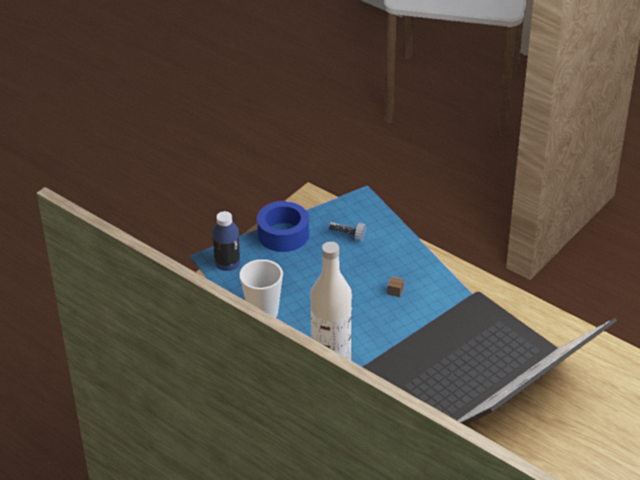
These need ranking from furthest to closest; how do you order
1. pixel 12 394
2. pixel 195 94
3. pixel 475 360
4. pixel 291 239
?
pixel 195 94 > pixel 12 394 > pixel 291 239 > pixel 475 360

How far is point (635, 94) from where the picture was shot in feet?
16.341

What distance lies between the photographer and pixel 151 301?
97.84 inches

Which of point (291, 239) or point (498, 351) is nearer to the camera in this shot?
point (498, 351)

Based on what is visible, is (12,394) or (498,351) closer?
(498,351)

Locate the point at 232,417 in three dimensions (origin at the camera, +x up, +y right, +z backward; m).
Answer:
(-0.308, -0.152, -2.523)

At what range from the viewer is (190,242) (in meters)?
4.441

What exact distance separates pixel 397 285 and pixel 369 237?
0.187 meters

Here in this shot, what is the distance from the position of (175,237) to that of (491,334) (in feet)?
5.845

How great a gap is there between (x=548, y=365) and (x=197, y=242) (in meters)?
2.024

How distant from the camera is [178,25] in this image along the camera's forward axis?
532.7 centimetres

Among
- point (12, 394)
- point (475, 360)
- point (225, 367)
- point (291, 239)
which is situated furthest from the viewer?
point (12, 394)

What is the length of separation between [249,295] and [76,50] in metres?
2.584

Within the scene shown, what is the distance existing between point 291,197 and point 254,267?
34.7 cm

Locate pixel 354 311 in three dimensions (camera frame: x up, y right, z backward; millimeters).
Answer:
(-145, 70, -2940)

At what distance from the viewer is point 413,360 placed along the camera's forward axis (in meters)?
2.821

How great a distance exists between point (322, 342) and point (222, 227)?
1.211ft

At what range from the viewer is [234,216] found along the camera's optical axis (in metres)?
4.529

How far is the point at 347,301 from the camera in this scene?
269.7 cm

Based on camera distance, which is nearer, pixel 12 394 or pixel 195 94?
pixel 12 394

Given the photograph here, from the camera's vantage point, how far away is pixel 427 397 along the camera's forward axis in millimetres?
2748

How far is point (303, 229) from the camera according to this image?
306.0 cm

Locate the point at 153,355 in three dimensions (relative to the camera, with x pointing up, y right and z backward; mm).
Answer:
(-205, -296, -2585)
